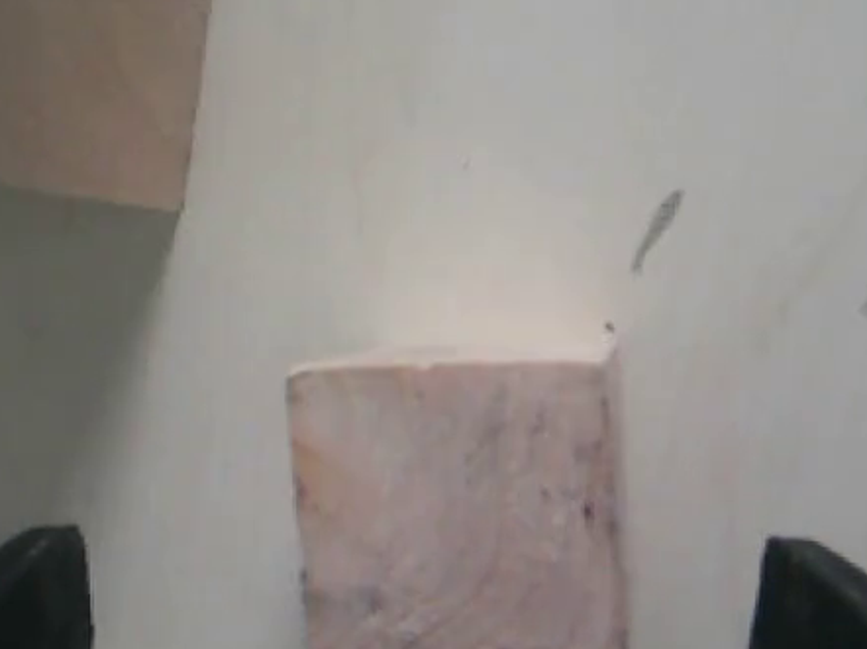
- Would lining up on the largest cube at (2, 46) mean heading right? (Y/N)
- N.
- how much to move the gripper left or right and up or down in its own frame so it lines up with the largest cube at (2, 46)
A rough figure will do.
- It's 5 cm left and 6 cm up in the gripper's frame.
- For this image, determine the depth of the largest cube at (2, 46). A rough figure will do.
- It's about 11 cm away.
